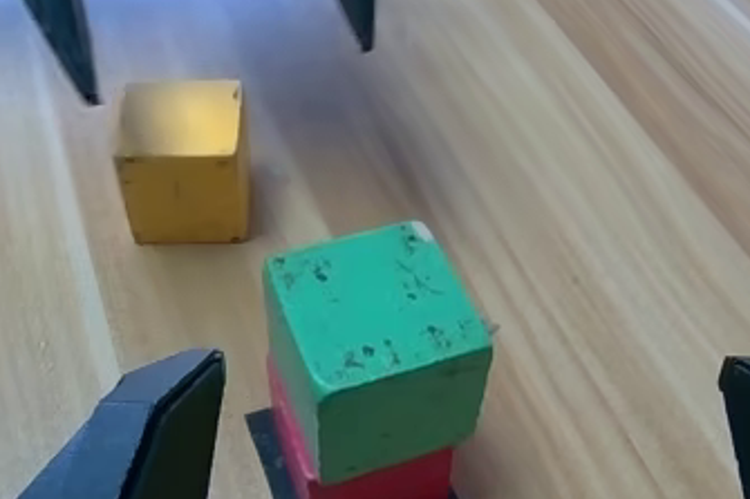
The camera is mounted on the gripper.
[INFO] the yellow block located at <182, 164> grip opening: 4 centimetres.
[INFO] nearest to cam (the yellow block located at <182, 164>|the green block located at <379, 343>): The green block.
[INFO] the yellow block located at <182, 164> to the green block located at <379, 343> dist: 12 centimetres.
